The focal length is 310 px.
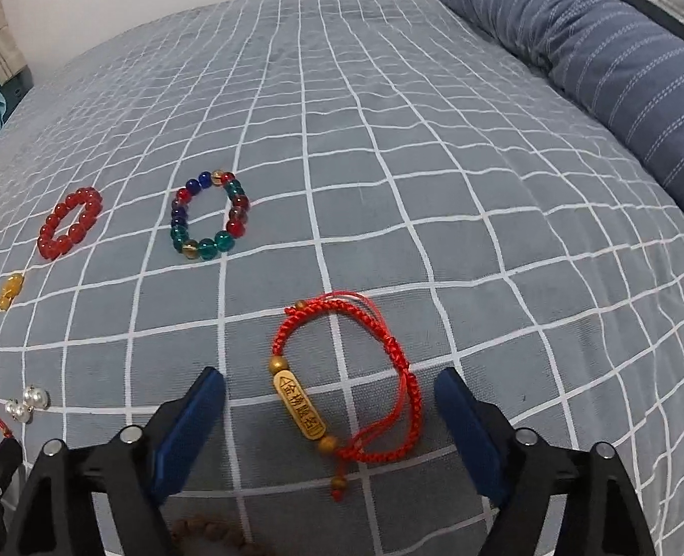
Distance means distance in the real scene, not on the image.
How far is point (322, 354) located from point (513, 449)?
3.17 inches

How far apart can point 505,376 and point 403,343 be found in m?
0.049

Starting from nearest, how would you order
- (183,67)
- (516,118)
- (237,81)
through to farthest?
1. (516,118)
2. (237,81)
3. (183,67)

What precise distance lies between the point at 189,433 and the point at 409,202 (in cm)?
15.3

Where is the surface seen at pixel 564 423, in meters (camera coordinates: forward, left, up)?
(0.103, -0.102, -0.064)

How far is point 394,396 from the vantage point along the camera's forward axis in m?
0.113

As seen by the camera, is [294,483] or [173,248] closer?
[294,483]

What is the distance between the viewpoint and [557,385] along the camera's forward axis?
112 mm

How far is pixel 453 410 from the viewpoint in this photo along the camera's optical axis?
9.2cm

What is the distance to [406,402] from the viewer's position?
0.112m

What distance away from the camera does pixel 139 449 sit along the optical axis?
0.058 metres

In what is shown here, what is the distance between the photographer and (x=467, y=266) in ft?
0.480

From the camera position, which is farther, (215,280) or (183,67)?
(183,67)

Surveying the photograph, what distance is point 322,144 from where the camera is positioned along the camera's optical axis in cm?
20.5

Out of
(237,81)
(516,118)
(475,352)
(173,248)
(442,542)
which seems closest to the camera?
(442,542)

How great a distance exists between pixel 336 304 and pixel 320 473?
7.0 centimetres

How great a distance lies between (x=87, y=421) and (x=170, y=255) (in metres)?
0.100

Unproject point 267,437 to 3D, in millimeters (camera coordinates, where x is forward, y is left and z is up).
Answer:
(104, 28, -60)

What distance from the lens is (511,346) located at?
12.4 centimetres

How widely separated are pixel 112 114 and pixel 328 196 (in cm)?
38.8

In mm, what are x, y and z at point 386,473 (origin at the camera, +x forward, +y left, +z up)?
(98, -17, -72)

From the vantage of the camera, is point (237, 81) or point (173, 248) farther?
point (237, 81)

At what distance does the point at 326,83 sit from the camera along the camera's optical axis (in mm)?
291
